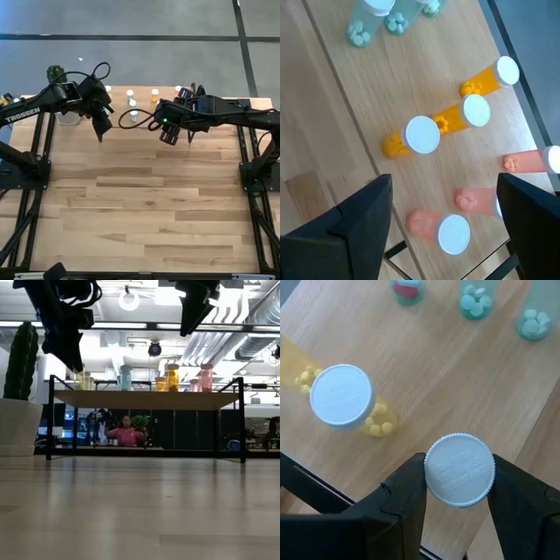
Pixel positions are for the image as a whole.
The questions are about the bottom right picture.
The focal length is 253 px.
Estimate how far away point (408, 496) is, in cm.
6.8
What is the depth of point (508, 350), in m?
0.165
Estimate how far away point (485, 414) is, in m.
0.158
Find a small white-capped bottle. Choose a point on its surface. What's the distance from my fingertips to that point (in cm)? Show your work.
Where the fingertips would meet: pixel (460, 466), depth ≈ 11.0 cm
Small white-capped bottle: pixel (458, 469), depth ≈ 9.1 cm
Forward = object depth - fingertip depth = 9.1 - 11.0 = -1.9 cm
Right of the fingertips ≈ -0.2 cm
Down from the fingertips ≈ -0.2 cm
Total distance = √(forward² + right² + down²) = √((-1.9)² + (-0.2)² + (-0.2)²) = 1.9 cm
